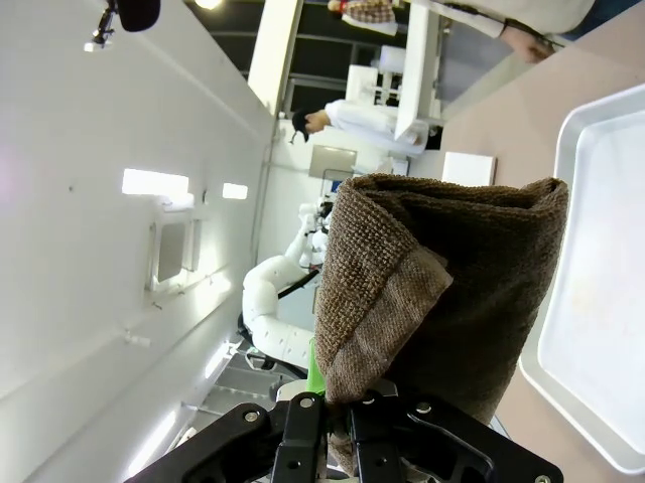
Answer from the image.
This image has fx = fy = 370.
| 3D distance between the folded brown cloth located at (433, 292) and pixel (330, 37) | 23 ft |
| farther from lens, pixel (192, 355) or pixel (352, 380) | Pixel (192, 355) |
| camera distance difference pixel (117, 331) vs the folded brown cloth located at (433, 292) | 7 ft |
